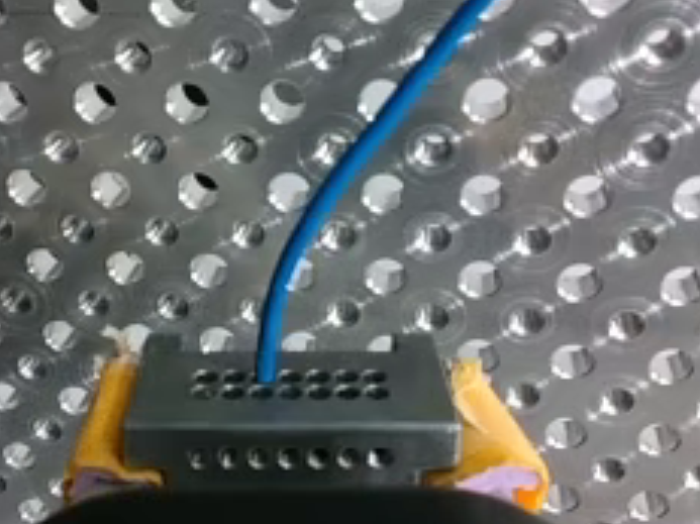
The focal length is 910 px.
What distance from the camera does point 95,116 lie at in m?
0.19

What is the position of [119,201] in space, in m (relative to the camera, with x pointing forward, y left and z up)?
(0.199, 0.051, 0.014)

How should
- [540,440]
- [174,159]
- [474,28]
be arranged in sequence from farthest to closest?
1. [540,440]
2. [174,159]
3. [474,28]

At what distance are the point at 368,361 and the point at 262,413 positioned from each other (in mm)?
18

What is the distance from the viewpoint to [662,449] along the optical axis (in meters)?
0.21

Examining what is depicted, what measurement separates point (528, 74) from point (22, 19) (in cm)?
10.1

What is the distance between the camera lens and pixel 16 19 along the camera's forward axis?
0.593ft

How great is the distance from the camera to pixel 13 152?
0.20 meters

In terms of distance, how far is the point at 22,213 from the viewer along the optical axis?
0.667 ft

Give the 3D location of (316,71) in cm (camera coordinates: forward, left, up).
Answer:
(17.9, 0.7, 3.8)

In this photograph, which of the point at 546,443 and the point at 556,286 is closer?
the point at 556,286

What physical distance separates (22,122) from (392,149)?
8.0 cm

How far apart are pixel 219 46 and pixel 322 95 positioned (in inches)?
0.89

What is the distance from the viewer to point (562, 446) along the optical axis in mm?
217

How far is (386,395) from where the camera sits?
0.12m

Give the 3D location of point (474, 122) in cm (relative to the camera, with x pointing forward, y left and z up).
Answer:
(18.1, -2.4, 2.7)

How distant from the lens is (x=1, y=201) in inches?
7.96

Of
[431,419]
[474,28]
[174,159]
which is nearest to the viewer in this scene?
[431,419]

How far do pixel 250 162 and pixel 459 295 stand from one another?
0.05 m

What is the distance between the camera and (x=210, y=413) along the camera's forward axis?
112mm

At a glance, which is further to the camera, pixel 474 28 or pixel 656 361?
pixel 656 361

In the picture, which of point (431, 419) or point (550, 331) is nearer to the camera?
point (431, 419)

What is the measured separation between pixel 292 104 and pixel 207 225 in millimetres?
35
